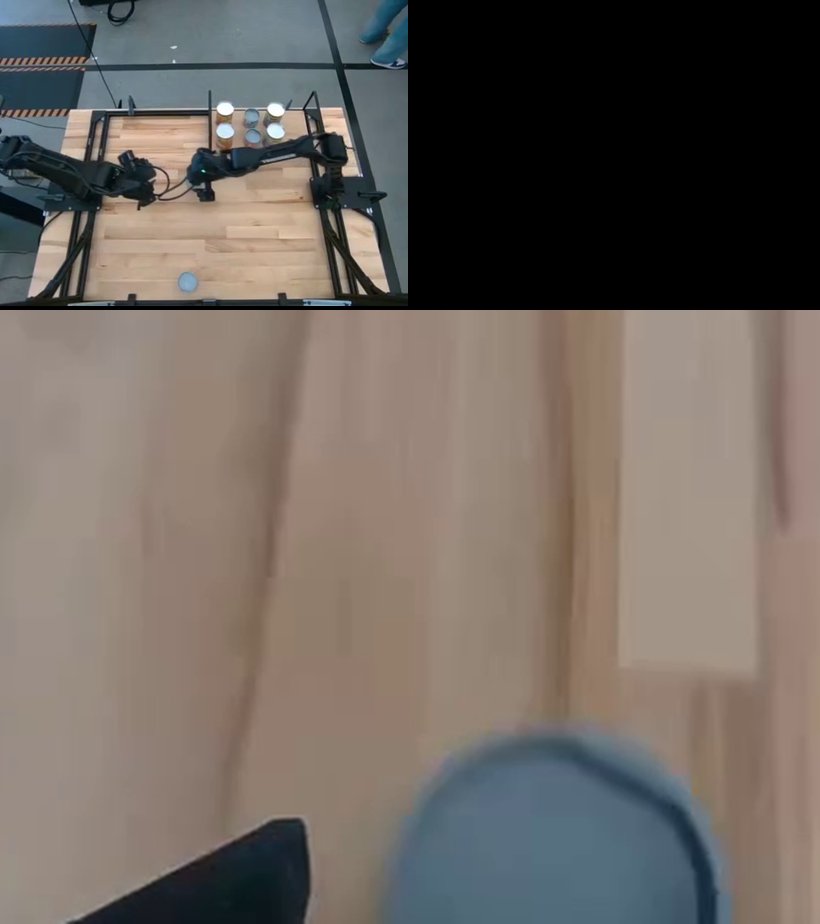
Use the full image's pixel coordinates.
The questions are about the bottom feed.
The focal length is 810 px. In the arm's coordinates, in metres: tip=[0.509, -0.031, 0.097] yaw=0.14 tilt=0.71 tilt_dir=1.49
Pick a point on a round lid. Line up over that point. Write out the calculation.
Round lid: at (556, 908)
Spot straight below the gripper: (537, 886)
Gap right in the picture ≈ 0.004 m
Gap up in the picture ≈ -0.004 m
Picture right, in the arm's axes = (cos(yaw), sin(yaw)) = (cos(0.14), sin(0.14)) = (0.990, 0.140)
Picture up, in the arm's axes = (-sin(yaw), cos(yaw)) = (-0.140, 0.990)
Move = gap right × picture right + gap up × picture up = 0.004 × (0.990, 0.140) + (-0.004) × (-0.140, 0.990) = (0.005, -0.003) m
Goal = tip + move = (0.509, -0.031) + (0.005, -0.003) = (0.514, -0.034) m
Distance to move = √(0.005² + (-0.003)²) = 0.006 m
Lined up before moving (within 0.02 m)? 0.006 < 0.02, so yes
